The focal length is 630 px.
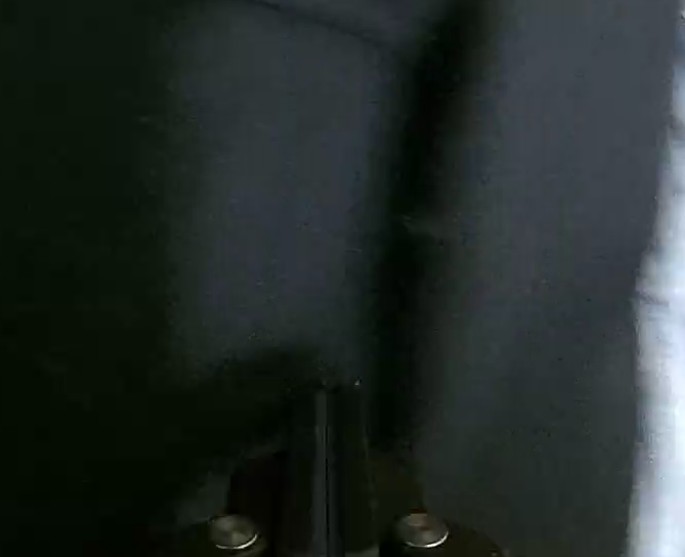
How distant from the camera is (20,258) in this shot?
10.9cm

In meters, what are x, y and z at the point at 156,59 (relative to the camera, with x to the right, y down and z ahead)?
(-0.039, -0.046, 0.123)

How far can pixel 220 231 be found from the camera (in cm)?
13.6

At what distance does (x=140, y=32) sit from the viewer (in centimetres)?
12.0

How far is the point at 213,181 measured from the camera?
134mm

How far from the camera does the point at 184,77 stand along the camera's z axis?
0.418 ft

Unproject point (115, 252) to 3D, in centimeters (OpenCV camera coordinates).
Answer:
(-4.6, -0.5, 12.1)

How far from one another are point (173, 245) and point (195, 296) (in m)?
0.012

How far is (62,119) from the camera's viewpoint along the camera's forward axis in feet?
0.367

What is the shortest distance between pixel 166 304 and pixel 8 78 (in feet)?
0.185

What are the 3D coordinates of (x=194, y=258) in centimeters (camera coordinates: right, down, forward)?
(-3.2, -0.4, 13.2)

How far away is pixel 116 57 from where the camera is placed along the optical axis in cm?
11.7

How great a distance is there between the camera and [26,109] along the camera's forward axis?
0.107m

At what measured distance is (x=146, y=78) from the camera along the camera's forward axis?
0.122 m
